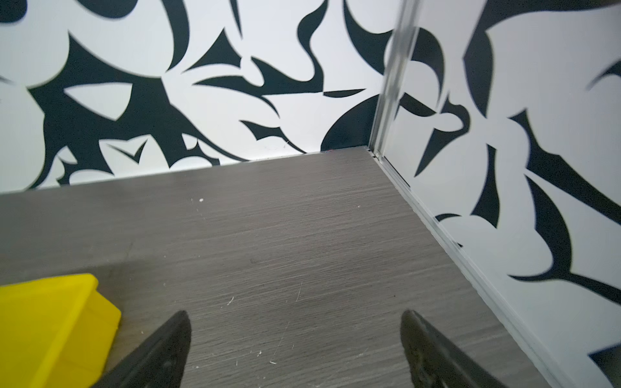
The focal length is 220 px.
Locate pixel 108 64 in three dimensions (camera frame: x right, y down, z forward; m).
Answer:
(-0.344, -0.215, 0.388)

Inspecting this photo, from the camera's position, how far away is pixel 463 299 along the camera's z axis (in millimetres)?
284

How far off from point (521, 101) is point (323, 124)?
1.140 ft

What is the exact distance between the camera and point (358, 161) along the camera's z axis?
0.519 metres

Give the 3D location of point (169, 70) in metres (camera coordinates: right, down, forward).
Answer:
(-0.248, -0.217, 0.409)

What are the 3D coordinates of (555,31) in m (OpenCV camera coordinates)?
(0.270, -0.161, 0.231)

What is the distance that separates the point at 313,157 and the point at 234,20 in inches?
11.50

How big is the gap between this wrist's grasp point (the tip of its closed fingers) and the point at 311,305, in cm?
20.0

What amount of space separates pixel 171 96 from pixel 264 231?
32.0 centimetres

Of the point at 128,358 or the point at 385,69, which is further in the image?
the point at 385,69

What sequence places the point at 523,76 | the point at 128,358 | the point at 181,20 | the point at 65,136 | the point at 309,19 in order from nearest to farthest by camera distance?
1. the point at 128,358
2. the point at 523,76
3. the point at 181,20
4. the point at 309,19
5. the point at 65,136

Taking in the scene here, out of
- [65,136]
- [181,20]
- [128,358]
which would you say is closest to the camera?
[128,358]

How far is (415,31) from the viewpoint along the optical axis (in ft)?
1.387

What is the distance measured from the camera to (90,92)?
406 millimetres

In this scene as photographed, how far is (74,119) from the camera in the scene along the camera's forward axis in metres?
0.427

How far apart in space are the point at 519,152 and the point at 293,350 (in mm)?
362

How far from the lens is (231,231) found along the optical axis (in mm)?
361

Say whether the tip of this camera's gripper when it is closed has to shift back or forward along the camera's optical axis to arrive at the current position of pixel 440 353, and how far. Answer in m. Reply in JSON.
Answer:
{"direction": "back", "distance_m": 0.026}

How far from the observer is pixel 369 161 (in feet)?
1.692

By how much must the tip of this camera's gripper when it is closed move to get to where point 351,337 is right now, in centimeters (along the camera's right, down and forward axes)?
(5.9, 10.5, 15.6)

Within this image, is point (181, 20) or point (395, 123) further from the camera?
point (395, 123)

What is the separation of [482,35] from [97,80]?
2.080 ft

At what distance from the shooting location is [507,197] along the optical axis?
30.1 centimetres

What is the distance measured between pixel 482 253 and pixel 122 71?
0.686 m

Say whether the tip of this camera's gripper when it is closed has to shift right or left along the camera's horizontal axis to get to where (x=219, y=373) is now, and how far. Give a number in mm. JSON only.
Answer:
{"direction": "left", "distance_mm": 84}

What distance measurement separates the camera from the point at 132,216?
0.393 m
